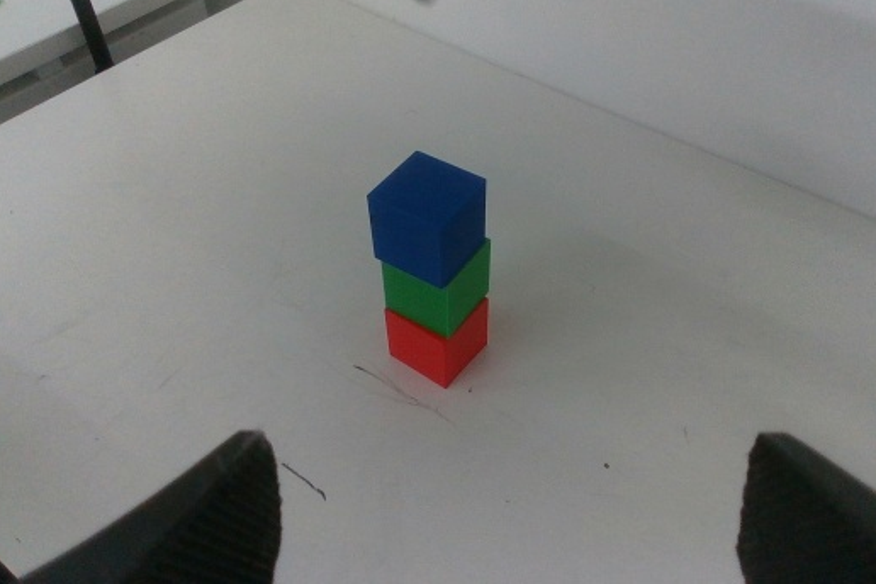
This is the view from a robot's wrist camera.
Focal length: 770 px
please estimate depth for the green cube @ (433, 306)
=> The distance from the camera to the green cube @ (433, 306) is 0.476 m.
I'm about to grab the blue cube @ (426, 202). How wide is it?
=> The true width of the blue cube @ (426, 202) is 0.075 m.
How far off is the blue cube @ (426, 202) from whoever took this picture?
=> The camera sees the blue cube @ (426, 202) at a depth of 0.430 m.
which one closer to camera, the dark pole @ (87, 22) or the red cube @ (437, 355)?
=> The nearer to the camera, of the dark pole @ (87, 22) and the red cube @ (437, 355), is the red cube.
